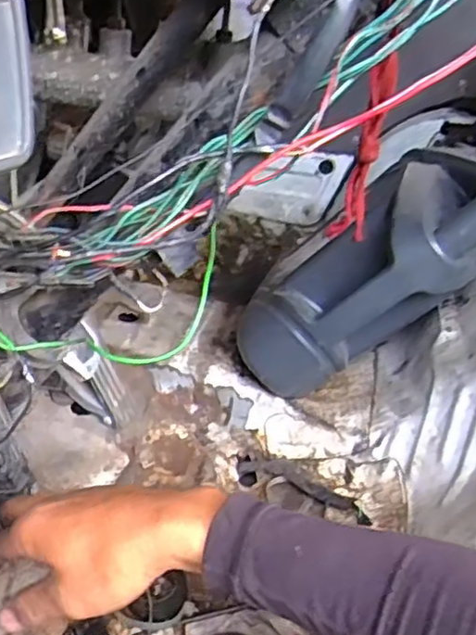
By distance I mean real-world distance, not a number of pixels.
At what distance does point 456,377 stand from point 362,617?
1.355 ft

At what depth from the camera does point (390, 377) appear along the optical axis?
83.4cm

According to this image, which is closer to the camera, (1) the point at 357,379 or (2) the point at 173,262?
(2) the point at 173,262

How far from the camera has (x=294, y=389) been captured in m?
0.792

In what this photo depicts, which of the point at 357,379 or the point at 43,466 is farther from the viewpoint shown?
the point at 357,379

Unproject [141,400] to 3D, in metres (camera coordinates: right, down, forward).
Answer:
(-0.127, 0.110, 0.835)

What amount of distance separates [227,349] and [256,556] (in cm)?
57.9

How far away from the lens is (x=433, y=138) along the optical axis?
142.2cm

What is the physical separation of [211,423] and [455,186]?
0.382 metres

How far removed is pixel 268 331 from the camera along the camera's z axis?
77.5 cm

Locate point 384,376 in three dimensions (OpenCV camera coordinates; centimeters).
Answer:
(18.0, 7.9, 84.3)

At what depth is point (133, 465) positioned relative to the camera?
74.8 centimetres

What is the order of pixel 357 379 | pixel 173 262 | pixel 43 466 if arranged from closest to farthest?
pixel 173 262 < pixel 43 466 < pixel 357 379

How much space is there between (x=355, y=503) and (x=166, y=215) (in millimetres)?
471

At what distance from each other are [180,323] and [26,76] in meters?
0.702

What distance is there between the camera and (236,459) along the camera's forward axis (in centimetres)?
79.5

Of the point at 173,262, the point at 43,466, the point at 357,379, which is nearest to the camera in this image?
the point at 173,262

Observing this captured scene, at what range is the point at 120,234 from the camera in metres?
0.376

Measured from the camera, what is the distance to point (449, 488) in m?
0.631

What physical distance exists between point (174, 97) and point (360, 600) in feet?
1.064

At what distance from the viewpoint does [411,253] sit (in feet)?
2.218

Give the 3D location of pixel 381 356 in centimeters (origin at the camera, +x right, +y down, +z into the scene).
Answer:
(18.5, 5.6, 89.1)
